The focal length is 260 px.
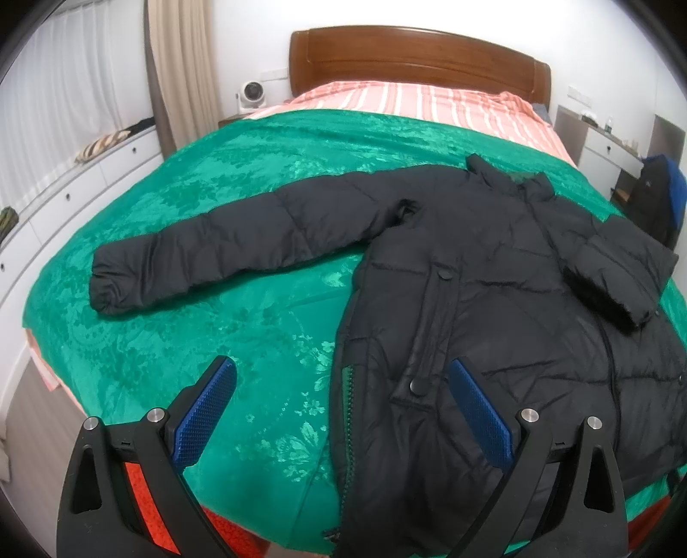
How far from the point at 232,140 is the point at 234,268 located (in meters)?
0.608

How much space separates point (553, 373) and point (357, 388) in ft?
0.527

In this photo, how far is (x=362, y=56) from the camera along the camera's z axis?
1282 mm

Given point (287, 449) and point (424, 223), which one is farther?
point (424, 223)

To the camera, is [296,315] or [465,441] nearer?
[465,441]

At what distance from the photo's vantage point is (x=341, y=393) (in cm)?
16.4

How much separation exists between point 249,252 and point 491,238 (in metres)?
0.291

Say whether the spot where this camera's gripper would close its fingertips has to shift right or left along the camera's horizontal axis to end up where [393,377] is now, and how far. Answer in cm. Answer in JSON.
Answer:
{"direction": "right", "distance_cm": 3.2}

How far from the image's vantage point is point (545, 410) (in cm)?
13.9

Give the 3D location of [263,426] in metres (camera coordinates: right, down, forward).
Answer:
(-0.061, 0.104, 0.170)

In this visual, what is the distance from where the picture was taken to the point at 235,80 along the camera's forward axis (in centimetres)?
158.0

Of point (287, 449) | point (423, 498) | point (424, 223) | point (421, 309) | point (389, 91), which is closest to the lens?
point (423, 498)

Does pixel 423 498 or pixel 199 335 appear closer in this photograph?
pixel 423 498

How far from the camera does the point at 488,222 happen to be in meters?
0.327

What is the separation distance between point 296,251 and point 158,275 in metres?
0.168

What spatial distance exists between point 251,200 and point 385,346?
0.928 ft

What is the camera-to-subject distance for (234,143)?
628 millimetres

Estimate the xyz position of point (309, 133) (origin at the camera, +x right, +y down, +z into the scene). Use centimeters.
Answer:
(-10.2, -42.1, 65.0)

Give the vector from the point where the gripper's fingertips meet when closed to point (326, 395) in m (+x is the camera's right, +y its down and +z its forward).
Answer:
(-0.015, 0.049, 0.058)

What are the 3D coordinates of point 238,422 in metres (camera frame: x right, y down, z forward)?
(-0.082, 0.104, 0.170)

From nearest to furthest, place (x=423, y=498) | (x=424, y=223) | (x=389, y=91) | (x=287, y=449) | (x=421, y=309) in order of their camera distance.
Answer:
(x=423, y=498), (x=287, y=449), (x=421, y=309), (x=424, y=223), (x=389, y=91)

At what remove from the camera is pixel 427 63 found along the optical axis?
1208 mm

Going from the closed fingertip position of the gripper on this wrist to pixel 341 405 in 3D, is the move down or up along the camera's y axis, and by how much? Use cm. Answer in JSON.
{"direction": "down", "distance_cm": 4.2}

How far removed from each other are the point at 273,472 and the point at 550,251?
0.402 m

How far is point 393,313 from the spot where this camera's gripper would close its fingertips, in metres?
0.082

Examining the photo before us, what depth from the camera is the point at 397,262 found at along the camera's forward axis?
24.7 centimetres

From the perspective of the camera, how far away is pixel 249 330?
0.754 ft
